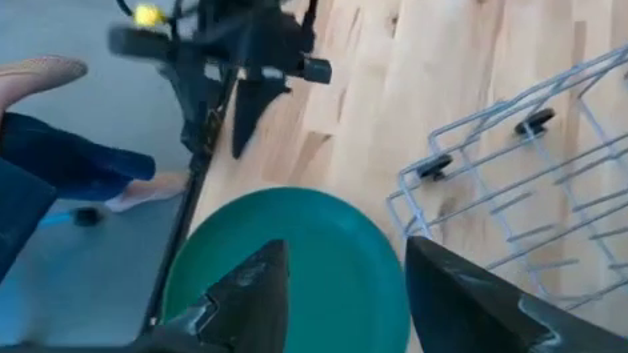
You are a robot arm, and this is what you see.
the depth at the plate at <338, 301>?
~0.464 meters

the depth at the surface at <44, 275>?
~1.231 meters

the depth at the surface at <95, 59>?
~1.445 meters

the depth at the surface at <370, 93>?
~0.545 meters

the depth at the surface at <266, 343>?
~0.083 meters

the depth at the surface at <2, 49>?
~1.478 meters

